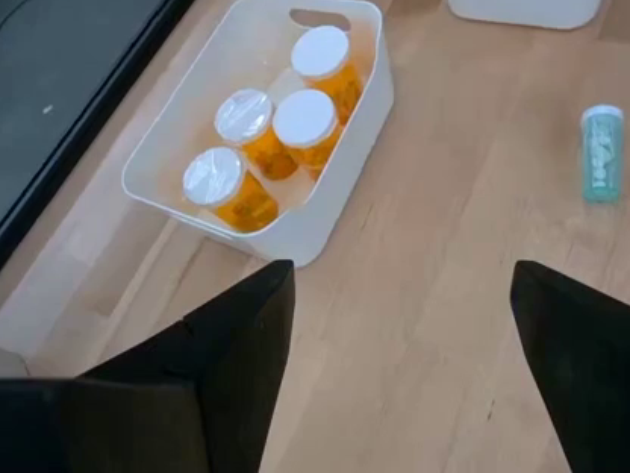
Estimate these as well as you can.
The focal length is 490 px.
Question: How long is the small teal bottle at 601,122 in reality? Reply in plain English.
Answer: The object referred to as the small teal bottle at 601,122 is roughly 6.7 cm long.

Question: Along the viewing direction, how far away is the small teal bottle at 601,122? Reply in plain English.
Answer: From the lens, the small teal bottle at 601,122 is about 33.3 cm away.

